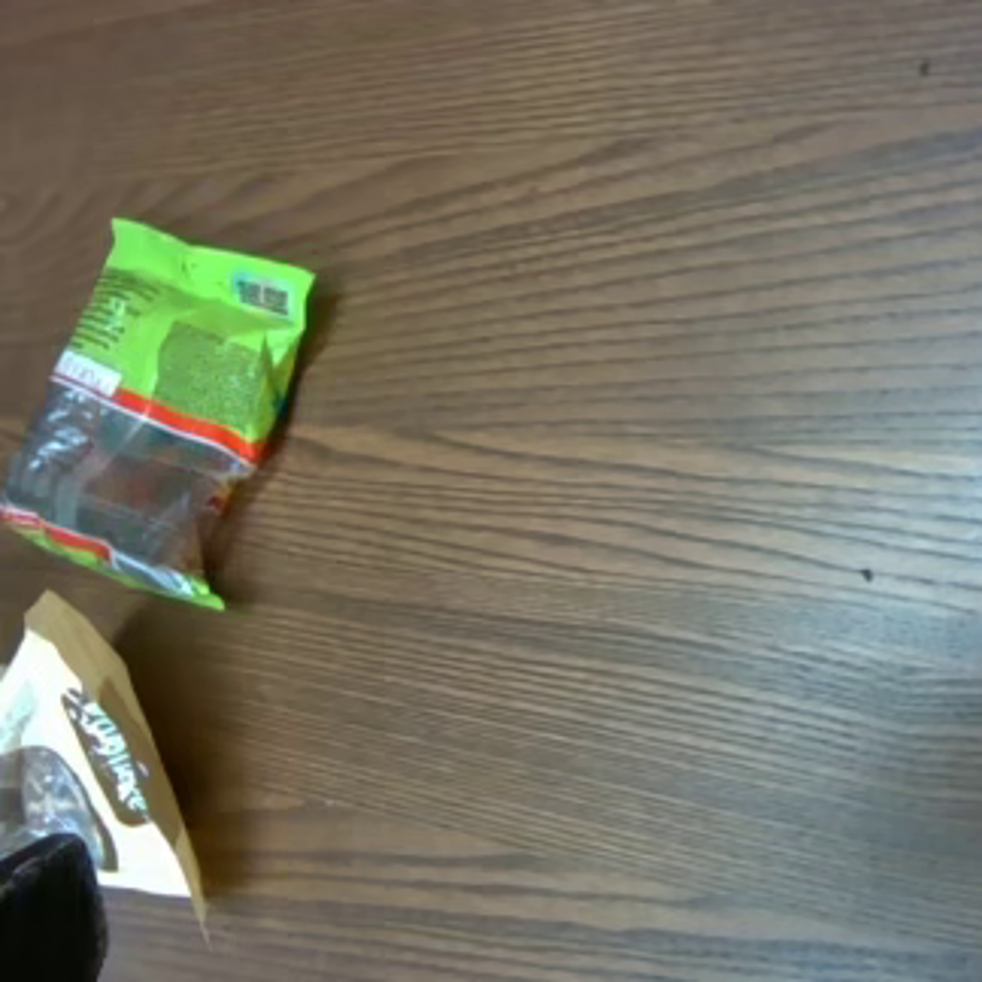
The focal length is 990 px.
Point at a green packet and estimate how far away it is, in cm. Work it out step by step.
Position in the image: (150, 428)
Edge pixels: (105, 570), (204, 249)
Span in the image = √((204 − 105)² + (570 − 249)²) = 336 px
True span ≈ 15.3 cm
Depth = focal length × true span ÷ span in the image = 990 × 15.3 ÷ 336 = 45.1 cm
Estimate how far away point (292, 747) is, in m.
0.433
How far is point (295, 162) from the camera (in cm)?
45.8
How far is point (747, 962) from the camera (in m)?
0.348
